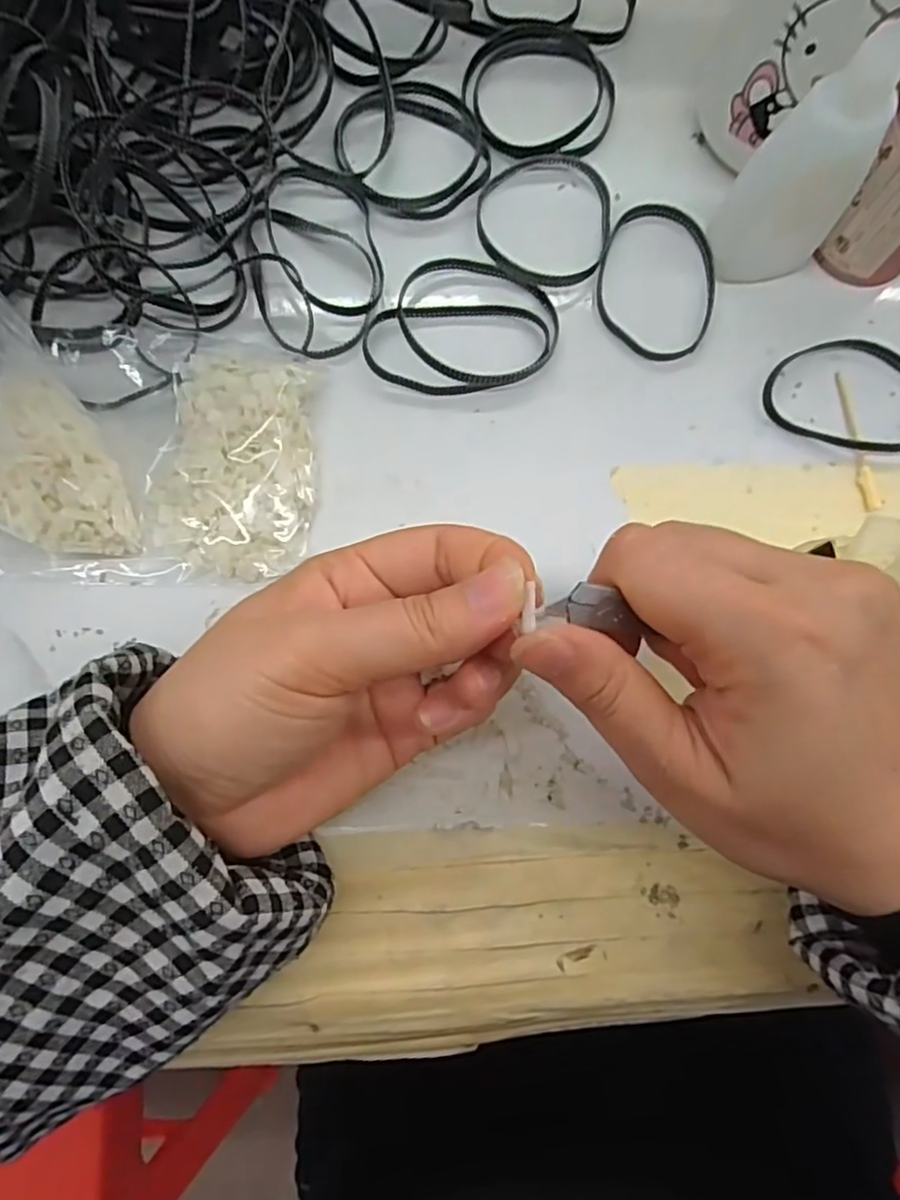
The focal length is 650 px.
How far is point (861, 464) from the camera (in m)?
0.26
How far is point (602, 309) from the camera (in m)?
0.26
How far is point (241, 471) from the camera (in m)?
0.24
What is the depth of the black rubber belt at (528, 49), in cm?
27.5
